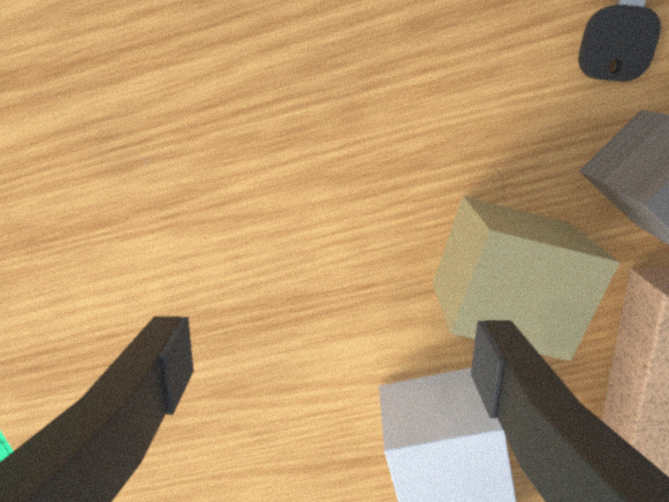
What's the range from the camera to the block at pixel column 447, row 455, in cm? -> 15.4 cm
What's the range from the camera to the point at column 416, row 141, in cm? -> 15.1 cm
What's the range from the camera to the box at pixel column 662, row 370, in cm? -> 15.5 cm
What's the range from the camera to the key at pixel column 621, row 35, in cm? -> 13.5 cm
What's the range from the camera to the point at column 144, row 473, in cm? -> 20.3 cm
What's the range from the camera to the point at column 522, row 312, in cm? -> 13.5 cm
